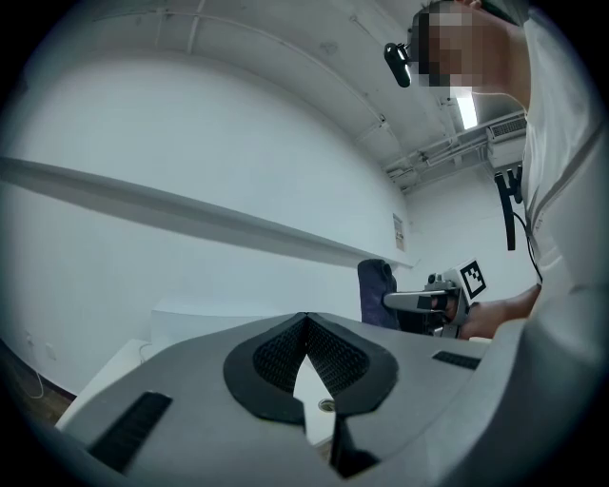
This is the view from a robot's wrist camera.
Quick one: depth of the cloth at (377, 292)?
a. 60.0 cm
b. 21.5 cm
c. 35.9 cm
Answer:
b
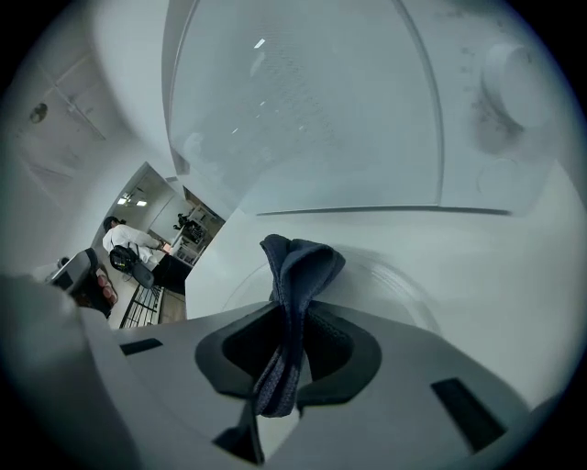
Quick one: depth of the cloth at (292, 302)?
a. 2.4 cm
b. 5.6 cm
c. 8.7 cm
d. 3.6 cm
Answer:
c
